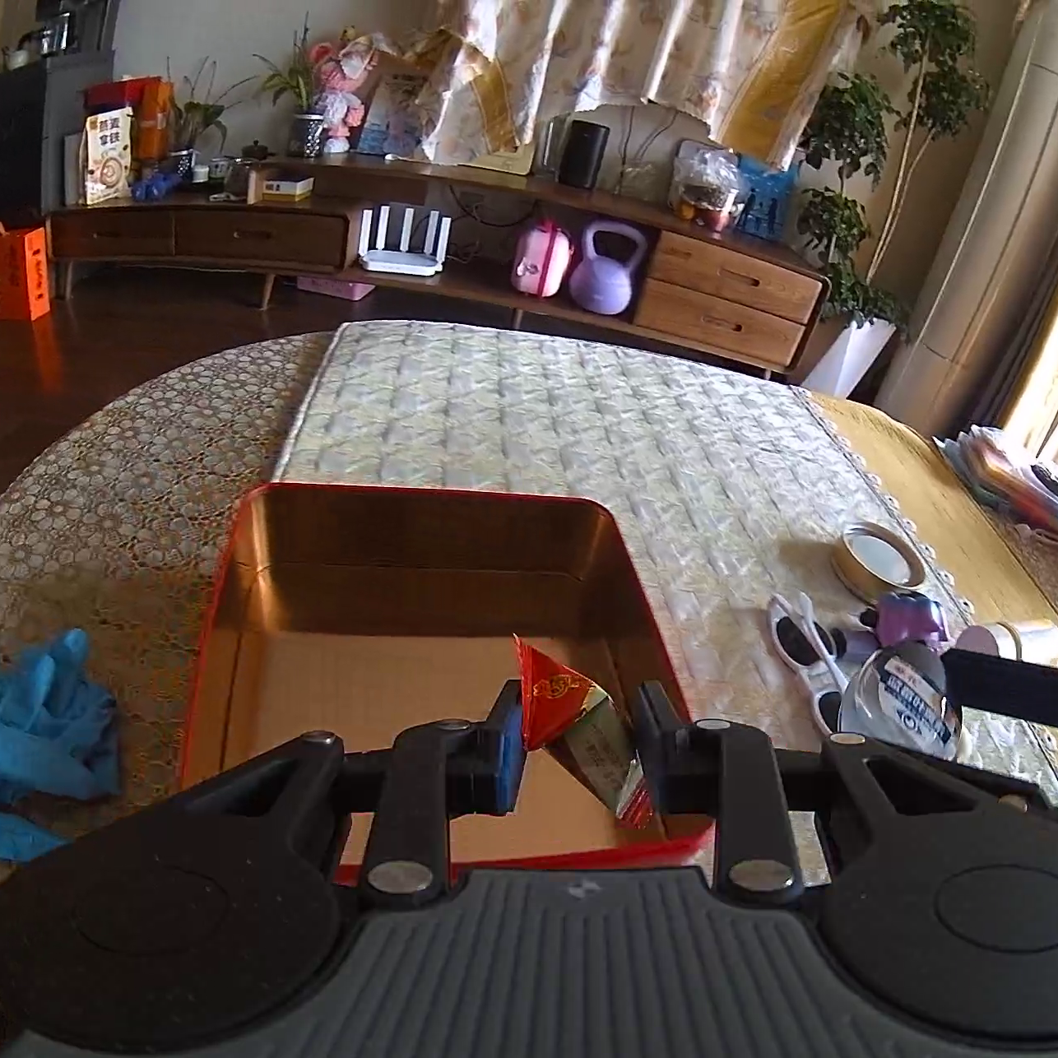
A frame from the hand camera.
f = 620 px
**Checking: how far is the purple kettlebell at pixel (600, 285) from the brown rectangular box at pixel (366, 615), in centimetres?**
150.1 centimetres

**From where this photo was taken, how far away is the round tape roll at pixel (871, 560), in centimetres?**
42.1 centimetres

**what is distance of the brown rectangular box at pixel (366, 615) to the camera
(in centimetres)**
29.3 centimetres

